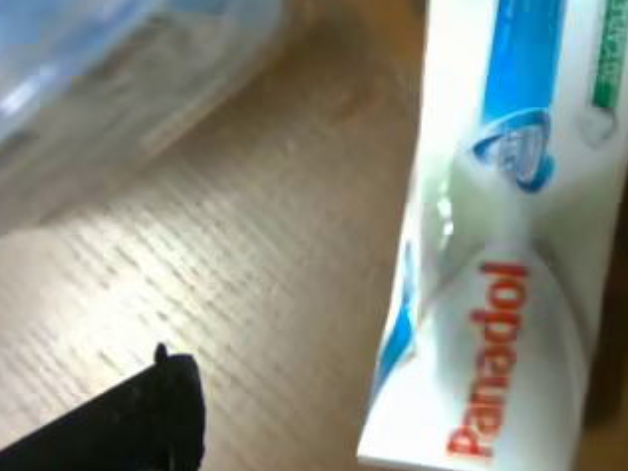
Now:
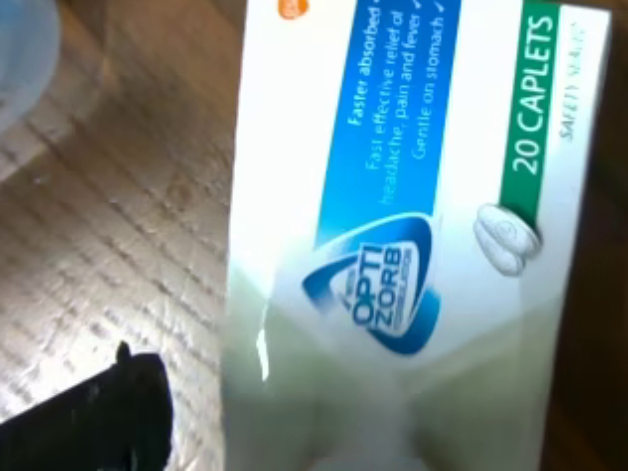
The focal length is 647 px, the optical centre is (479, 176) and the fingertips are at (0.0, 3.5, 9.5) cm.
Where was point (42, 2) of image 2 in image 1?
out of view
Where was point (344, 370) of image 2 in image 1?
[496, 200]
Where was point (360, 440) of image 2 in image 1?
[505, 240]
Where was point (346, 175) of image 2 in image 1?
[498, 84]
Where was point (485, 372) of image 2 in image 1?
[578, 205]
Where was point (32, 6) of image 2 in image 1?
out of view
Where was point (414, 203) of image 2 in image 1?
[539, 102]
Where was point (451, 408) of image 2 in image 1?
[557, 224]
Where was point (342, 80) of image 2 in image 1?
[495, 23]
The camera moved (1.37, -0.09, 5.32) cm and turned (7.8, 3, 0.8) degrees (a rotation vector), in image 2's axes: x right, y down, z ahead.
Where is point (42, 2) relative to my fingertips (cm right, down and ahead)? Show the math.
Match in image 1: out of view, so can't triangulate
Depth by eye ≈ 10.5 cm
Right of the camera = (x - centre x) · depth / focal length = (42 - 479) · 10.5 / 647 = -7.1 cm
Down from the camera = (y - centre y) · depth / focal length = (2 - 176) · 10.5 / 647 = -2.8 cm
From the fingertips = (right, down, depth) - fingertips = (-7.1, -2.8, 10.5) - (0.0, 3.5, 9.5) = (-7.1, -6.3, 1.0) cm
If I closed now, would that point be between the fingertips? no
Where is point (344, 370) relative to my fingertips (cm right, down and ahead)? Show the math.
Match in image 1: (496, 200)
Lens distortion: small
With the camera's turn undone = (496, 200) rotated by (-7.8, -3, -0.8) degrees = (463, 289)
Shift in x = 463 - 344 = 119 px
Pixels from centre = 463 - 479 = -16 px
Depth = (focal length · move right - pixels from centre · move ahead) / shift = (647 · 1.37 - (-16) · 5.32) / 119 = (886.39 - (-85.12)) / 119 = 971.51 / 119 = 8.2 cm
Right of the camera = (x - centre x) · depth / focal length = (344 - 479) · 8.2 / 647 = -1.7 cm
Down from the camera = (y - centre y) · depth / focal length = (370 - 176) · 8.2 / 647 = 2.5 cm
From the fingertips = (right, down, depth) - fingertips = (-1.7, 2.5, 8.2) - (0.0, 3.5, 9.5) = (-1.7, -1.0, -1.3) cm
If I closed now, would that point be between the fingertips? maybe
